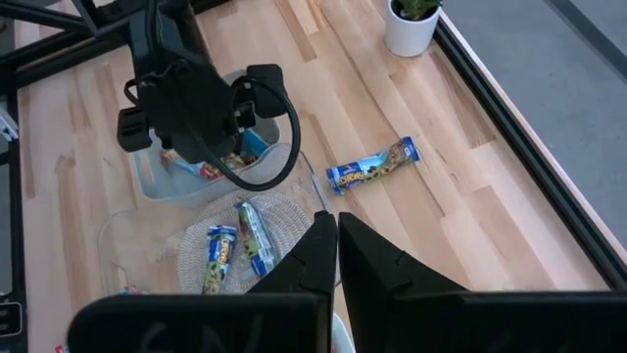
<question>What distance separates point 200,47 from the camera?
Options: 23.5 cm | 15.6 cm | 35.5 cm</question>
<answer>23.5 cm</answer>
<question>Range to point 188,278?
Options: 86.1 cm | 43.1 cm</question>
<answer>43.1 cm</answer>
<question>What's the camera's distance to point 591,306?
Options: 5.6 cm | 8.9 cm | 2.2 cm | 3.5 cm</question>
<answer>3.5 cm</answer>
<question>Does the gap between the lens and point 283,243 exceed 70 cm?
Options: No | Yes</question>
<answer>No</answer>
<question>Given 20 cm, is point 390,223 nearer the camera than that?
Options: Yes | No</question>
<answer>No</answer>
